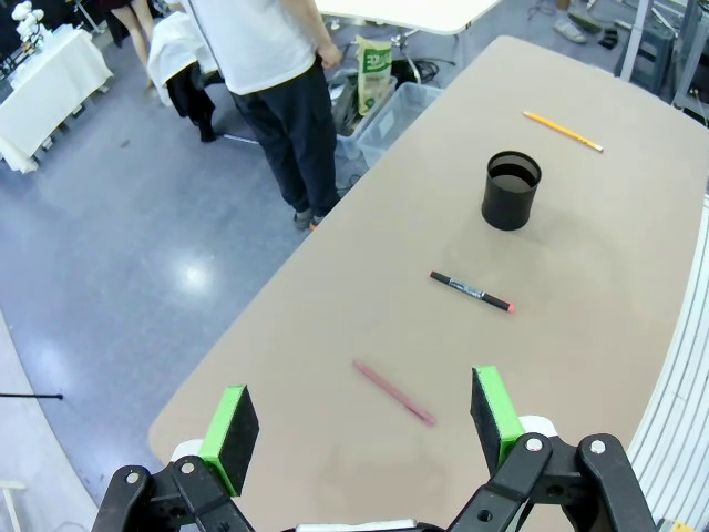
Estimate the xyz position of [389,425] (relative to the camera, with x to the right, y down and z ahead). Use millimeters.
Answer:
(46, 205, 511)

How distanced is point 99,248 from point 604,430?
2.510 meters

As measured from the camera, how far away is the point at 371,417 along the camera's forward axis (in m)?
0.520

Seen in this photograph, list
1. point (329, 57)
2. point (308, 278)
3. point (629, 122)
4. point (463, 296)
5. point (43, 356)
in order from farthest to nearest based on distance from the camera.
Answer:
point (43, 356), point (329, 57), point (629, 122), point (308, 278), point (463, 296)

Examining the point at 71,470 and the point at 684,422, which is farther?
the point at 71,470

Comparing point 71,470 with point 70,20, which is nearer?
point 71,470

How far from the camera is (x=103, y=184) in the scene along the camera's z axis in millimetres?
2370

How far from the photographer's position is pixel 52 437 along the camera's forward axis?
5.075 feet

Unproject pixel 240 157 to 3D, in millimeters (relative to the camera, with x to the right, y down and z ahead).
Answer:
(-653, -651, 2173)

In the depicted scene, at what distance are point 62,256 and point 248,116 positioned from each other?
1.801 m

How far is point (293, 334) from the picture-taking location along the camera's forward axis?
23.48 inches

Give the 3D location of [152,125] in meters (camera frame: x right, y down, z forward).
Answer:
(-1.497, -1.078, 2.573)

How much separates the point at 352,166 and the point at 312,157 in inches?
22.89

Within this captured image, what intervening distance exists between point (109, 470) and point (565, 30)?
397.9 cm

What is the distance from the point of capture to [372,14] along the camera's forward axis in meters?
1.021

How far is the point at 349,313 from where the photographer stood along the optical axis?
0.596m

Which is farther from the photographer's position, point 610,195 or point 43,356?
point 43,356

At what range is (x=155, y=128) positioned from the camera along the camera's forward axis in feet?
8.351

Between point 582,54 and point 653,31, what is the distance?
673mm

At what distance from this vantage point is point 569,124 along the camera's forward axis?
698 mm

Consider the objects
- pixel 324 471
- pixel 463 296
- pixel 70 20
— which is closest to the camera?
pixel 324 471

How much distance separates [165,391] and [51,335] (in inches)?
38.81

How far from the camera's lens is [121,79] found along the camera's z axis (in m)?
3.138
